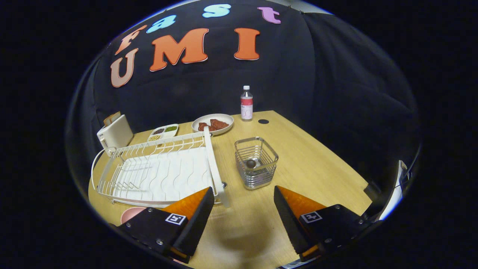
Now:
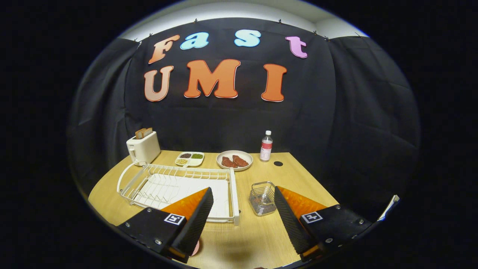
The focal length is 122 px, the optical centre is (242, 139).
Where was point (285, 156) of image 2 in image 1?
[269, 114]
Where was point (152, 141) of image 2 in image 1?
[122, 126]
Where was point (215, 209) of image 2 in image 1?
[193, 187]
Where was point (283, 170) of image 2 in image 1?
[271, 127]
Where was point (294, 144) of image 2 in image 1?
[277, 101]
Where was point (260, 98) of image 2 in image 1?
[233, 57]
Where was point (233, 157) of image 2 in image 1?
[211, 121]
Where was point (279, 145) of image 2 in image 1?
[261, 104]
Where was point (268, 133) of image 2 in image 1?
[246, 88]
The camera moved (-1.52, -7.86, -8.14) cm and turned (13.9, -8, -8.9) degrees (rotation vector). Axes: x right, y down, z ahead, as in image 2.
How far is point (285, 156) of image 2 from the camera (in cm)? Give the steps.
Same point in image 1: (269, 114)
Lens distortion: small
Corrected for the turn = (269, 114) rotated by (-13.9, 8, 8.9) degrees = (288, 149)
Parallax in y = 149 - 156 = -7 px, too small to triangulate
Depth ~ 75.4 cm
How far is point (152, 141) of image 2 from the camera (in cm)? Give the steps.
Same point in image 1: (122, 126)
Lens distortion: too large to triangulate
Depth ~ 54.8 cm
